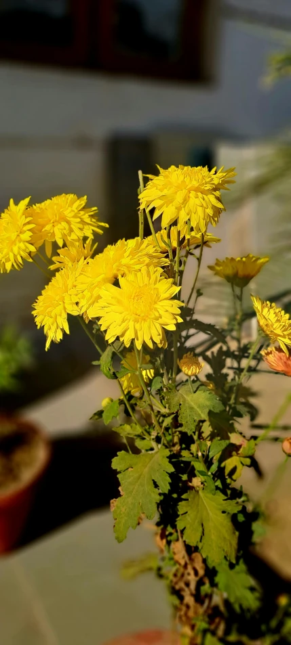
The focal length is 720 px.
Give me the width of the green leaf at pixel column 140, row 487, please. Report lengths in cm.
Around 4.2 cm, I'd say.
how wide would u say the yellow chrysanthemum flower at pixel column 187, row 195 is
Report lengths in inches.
I'd say 2.3 in.
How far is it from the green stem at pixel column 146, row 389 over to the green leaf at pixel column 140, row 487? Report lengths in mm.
I'd say 69 mm.
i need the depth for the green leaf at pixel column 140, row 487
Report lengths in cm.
It's 50.4 cm away.
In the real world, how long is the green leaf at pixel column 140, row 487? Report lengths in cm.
It's 7.3 cm long.
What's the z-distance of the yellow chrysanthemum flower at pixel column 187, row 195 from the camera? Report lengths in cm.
That's 47.5 cm.
